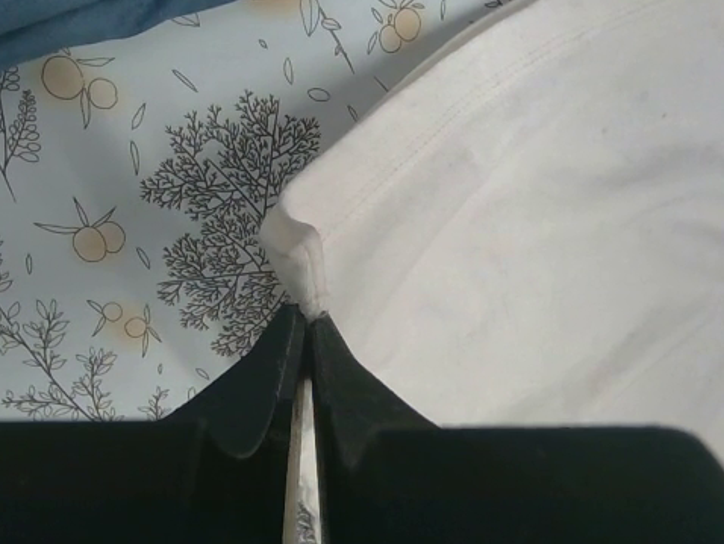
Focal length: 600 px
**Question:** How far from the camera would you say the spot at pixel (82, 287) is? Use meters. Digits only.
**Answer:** 0.172

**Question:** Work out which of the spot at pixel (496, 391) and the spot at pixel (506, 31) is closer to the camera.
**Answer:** spot at pixel (506, 31)

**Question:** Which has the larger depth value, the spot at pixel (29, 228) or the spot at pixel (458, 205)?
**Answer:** spot at pixel (458, 205)

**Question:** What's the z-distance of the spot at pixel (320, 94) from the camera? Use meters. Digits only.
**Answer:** 0.185

